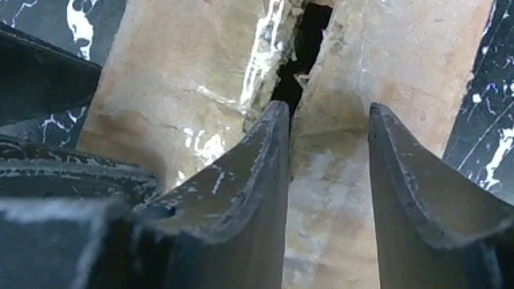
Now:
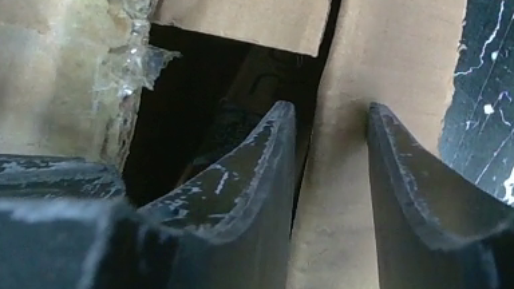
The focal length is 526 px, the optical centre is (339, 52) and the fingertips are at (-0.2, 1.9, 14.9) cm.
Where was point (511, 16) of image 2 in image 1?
[502, 16]
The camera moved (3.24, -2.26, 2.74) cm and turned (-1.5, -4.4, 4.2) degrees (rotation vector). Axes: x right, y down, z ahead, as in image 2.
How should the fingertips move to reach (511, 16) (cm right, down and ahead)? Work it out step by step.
In image 1: (502, 16)
Lens distortion: small
Corrected for the turn = (502, 16) rotated by (1.5, 4.4, -4.2) degrees = (544, -13)
Shift in x = 544 - 511 = 33 px
Pixels from centre = 544 - 339 = 205 px
Depth = (focal length * move right - pixels from centre * move ahead) / shift = (526 * 3.24 - 205 * 2.74) / 33 = (1704.24 - 561.7) / 33 = 1142.54 / 33 = 34.6 cm
Right of the camera = (x - centre x) * depth / focal length = (511 - 339) * 34.6 / 526 = 11.3 cm
Down from the camera = (y - centre y) * depth / focal length = (16 - 52) * 34.6 / 526 = -2.4 cm
Offset = (right, down, depth) - fingertips = (11.3, -2.4, 34.6) - (-0.2, 1.9, 14.9) = (11.5, -4.3, 19.7) cm
Is that point where the fingertips would close? no
